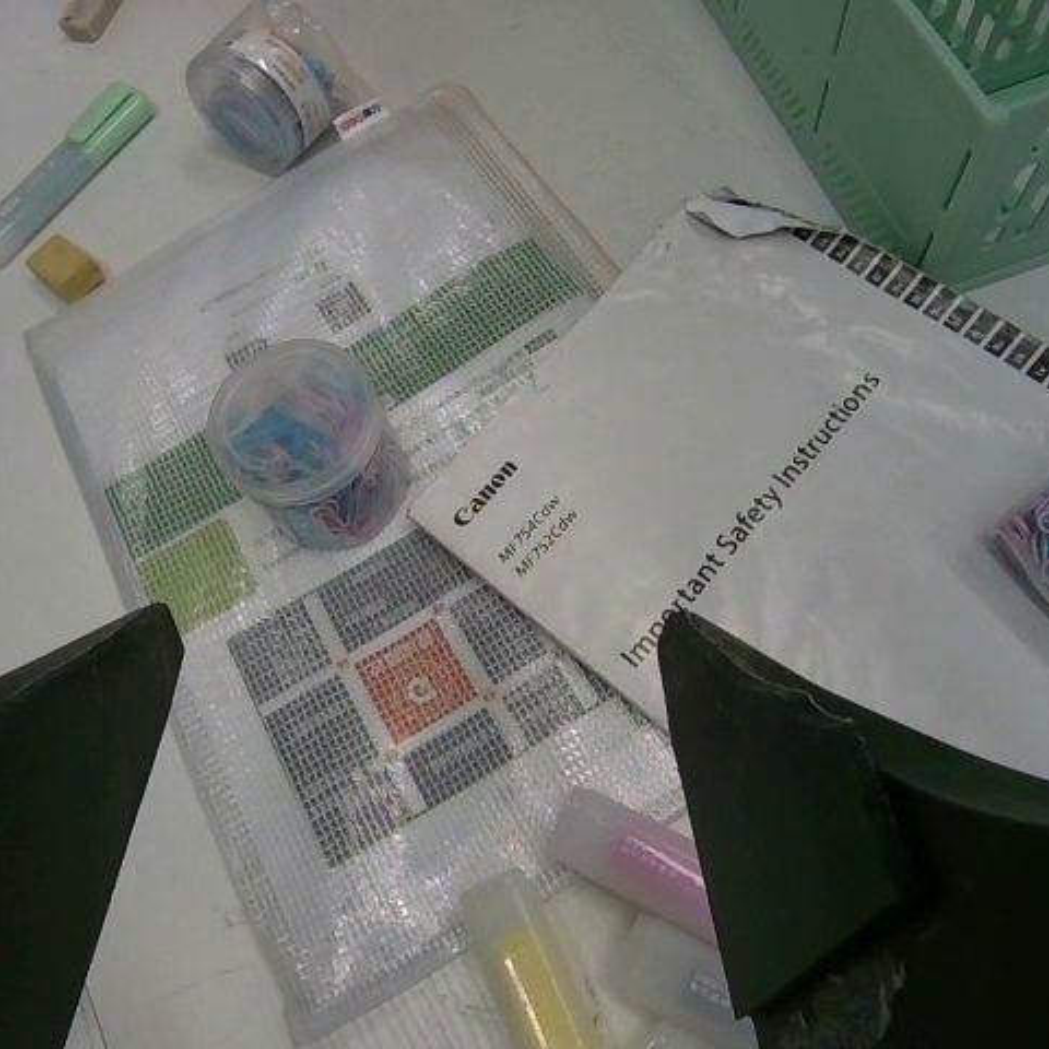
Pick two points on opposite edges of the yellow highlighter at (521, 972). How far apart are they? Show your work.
Actual size ≈ 2.5 cm
Edges: (489, 987), (565, 954)
Apparent size = √((565 - 489)² + (987 - 954)²) = 83 px
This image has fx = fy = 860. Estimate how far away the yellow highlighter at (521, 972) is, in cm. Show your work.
Distance = focal length · actual size / apparent size = 860 · 2.5 / 83 = 25.9 cm
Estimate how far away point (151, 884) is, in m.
0.29
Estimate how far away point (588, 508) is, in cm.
30.0
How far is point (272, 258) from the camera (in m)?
0.39
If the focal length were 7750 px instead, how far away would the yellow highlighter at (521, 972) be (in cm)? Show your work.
Distance = focal length · actual size / apparent size = 7750 · 2.5 / 83 = 233.4 cm
